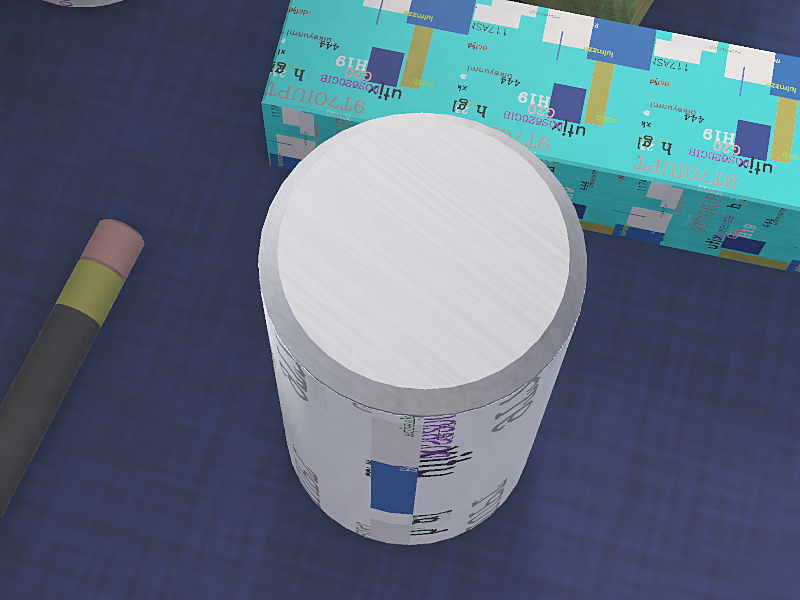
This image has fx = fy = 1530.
Q1. In this picture, how far from the camera is point (513, 418)? No need to be exact.
A1. About 32 centimeters.

Q2. How far apart are point (58, 51) and the can near (418, 319) in real space, point to point? No need to be exact.
A2. Looks like 21 centimeters.

Q3. Need the closer of the can near (418, 319) and point (58, 51) to the camera.
A3. The nearer one is the can near (418, 319).

Q4. Depth-wise, which is further back, point (361, 485) or point (696, 40)?
A4. Point (696, 40) is more distant.

Q5. Estimate depth: point (449, 336). No need to be exact.
A5. I'd estimate 30 centimeters.

Q6. Please report the distance between the lens and point (770, 260). No need to be exact.
A6. About 43 centimeters.

Q7. How far off is point (463, 134) from whoever took this picture? No need to be exact.
A7. It's 31 centimeters away.

Q8. Distance, point (463, 134) to point (449, 336)? No need to be exact.
A8. It's about 4 centimeters.

